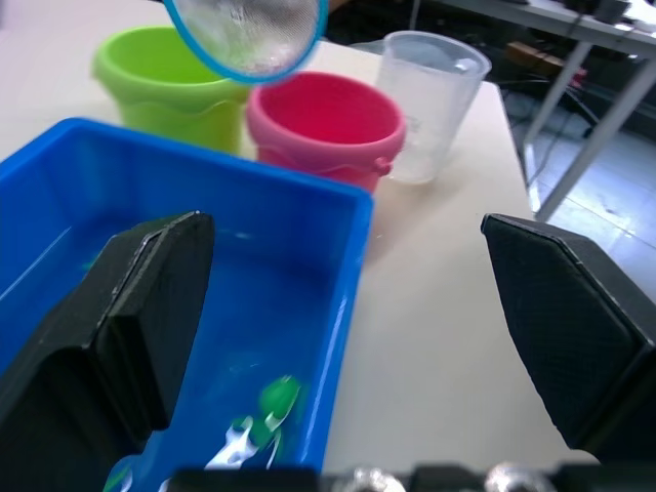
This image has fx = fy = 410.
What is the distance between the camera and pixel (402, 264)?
309 millimeters
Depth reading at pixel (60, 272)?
238 millimeters
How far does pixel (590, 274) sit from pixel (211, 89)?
253 millimeters
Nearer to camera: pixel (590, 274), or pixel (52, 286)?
pixel (590, 274)
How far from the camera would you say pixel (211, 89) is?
262 millimeters
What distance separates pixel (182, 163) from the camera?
233 millimeters
